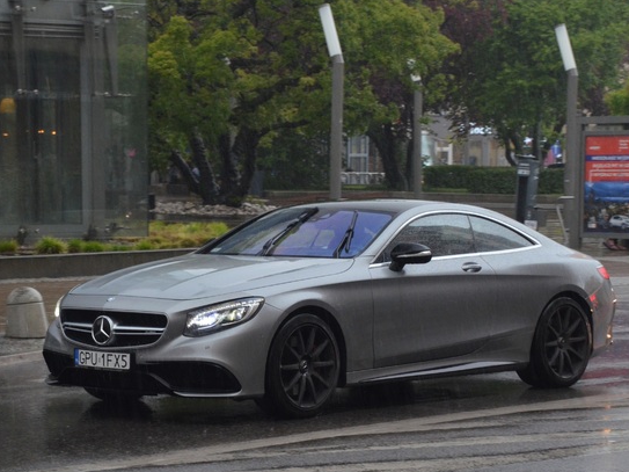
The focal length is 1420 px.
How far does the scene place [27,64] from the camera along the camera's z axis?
81.7 feet

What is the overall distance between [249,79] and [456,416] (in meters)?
32.5

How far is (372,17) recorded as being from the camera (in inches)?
1584

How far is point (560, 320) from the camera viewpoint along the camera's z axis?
423 inches

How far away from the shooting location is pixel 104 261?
22.0m

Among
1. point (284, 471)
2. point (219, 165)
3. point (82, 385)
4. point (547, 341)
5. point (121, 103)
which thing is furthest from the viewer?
point (219, 165)

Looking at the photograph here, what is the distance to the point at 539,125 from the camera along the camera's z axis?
61.7 metres

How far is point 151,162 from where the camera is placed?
4429cm

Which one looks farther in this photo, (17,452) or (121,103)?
(121,103)

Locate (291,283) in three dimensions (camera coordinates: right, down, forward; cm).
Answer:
(-15, 30, 898)

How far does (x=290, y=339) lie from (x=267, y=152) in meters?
55.6

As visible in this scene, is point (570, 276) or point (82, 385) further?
point (570, 276)

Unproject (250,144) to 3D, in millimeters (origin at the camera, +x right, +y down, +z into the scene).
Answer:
(-2055, -2952, 45704)

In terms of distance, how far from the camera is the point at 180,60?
38591 mm

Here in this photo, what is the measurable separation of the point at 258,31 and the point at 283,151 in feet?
79.4

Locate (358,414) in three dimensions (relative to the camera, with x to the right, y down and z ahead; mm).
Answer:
(292, 1184, 9396)

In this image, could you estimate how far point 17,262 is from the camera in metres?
20.8

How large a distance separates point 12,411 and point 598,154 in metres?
20.5

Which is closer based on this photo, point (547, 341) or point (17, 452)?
point (17, 452)

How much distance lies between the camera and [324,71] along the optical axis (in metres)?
40.8

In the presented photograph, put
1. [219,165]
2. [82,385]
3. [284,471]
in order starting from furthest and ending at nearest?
[219,165] > [82,385] > [284,471]

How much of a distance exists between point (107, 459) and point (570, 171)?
23.1 metres

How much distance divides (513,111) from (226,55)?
23.4m
